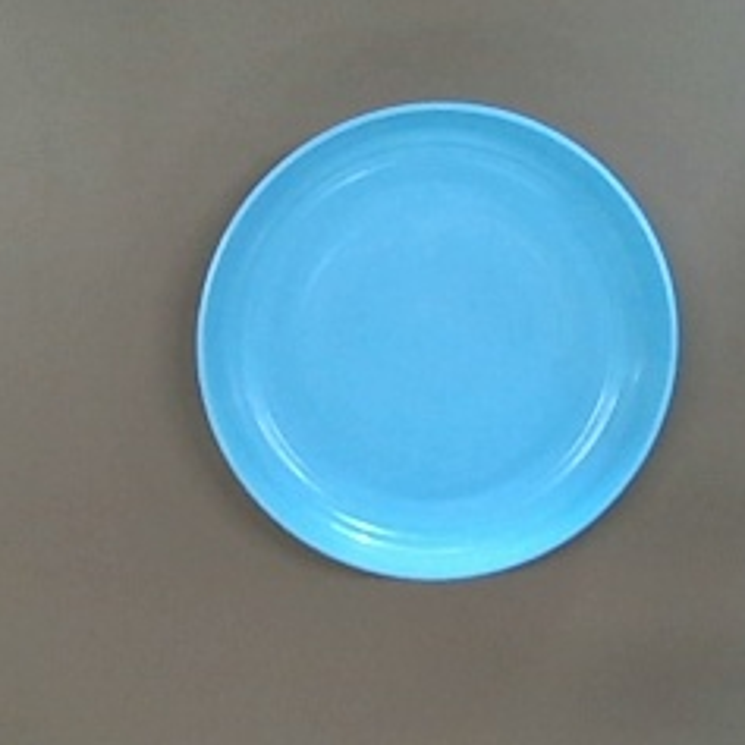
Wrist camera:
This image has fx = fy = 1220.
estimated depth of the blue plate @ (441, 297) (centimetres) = 52.3
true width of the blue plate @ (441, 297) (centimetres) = 20.1
